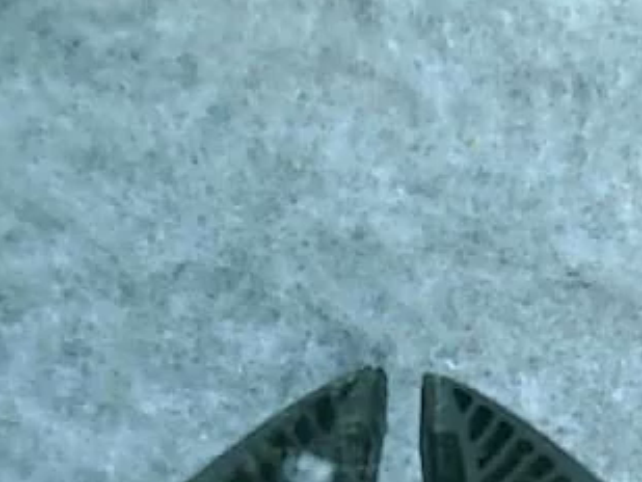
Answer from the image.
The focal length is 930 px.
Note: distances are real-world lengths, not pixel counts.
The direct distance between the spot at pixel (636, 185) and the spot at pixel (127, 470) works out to 0.082 m.
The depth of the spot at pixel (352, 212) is 0.136 m.
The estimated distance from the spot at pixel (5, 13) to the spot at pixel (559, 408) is 0.098 m.
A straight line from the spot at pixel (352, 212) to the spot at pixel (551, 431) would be 0.042 m long.
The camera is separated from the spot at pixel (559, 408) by 0.131 m.
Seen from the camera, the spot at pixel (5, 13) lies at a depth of 0.144 m.
